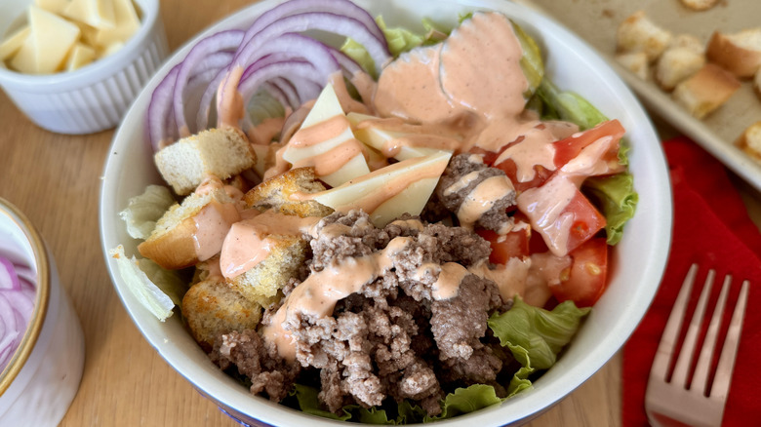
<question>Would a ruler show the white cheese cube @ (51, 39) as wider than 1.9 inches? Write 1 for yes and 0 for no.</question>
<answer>0</answer>
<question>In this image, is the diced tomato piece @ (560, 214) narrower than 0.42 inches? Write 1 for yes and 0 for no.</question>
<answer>0</answer>
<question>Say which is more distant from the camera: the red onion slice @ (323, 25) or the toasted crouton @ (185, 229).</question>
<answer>The red onion slice.</answer>
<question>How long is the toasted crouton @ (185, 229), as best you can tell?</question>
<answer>About 1.2 inches.</answer>
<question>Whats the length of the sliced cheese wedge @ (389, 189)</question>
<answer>About 1.6 inches.</answer>
